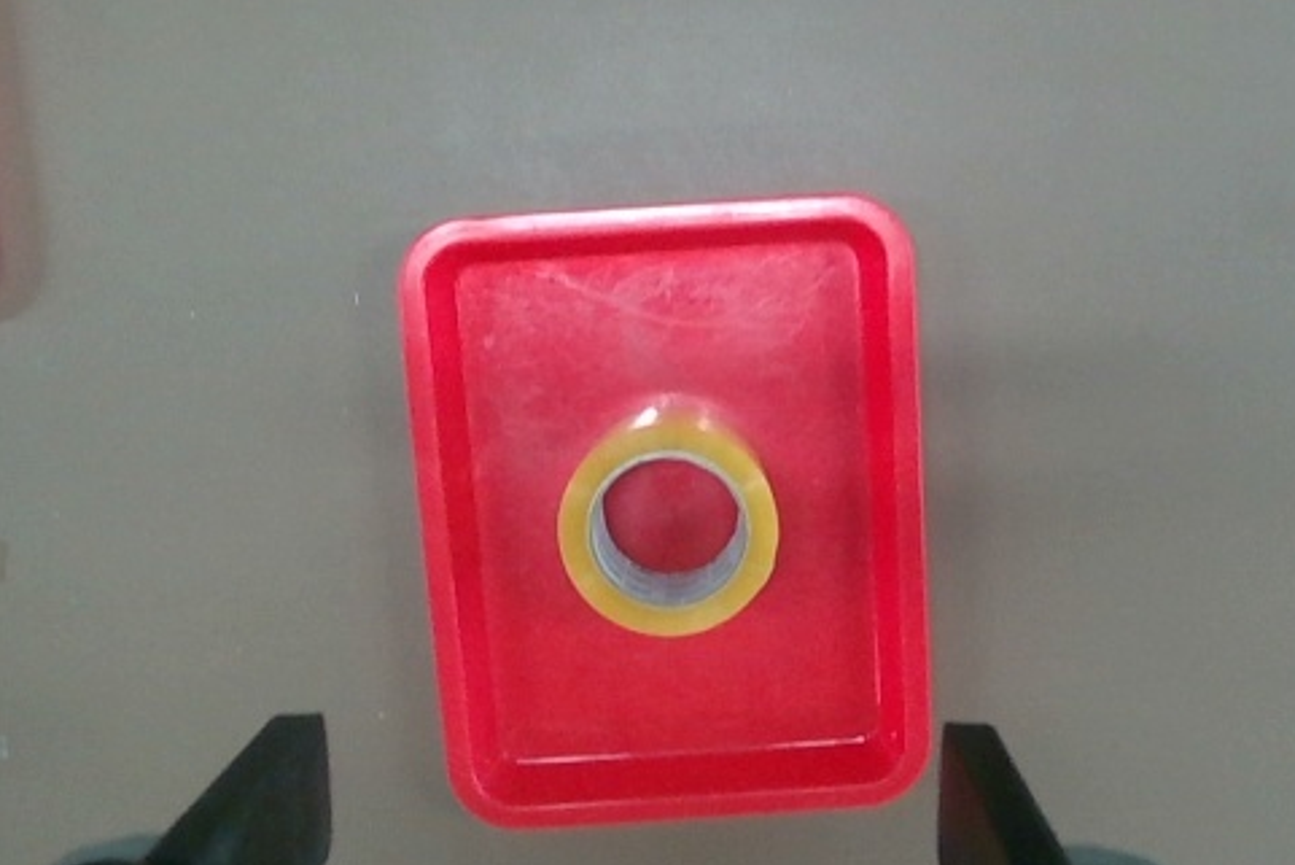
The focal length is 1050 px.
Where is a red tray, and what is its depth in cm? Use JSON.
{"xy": [459, 499], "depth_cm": 56.1}
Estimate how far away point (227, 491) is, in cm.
57.6
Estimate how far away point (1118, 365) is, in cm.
57.1
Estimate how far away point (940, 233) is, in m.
0.561
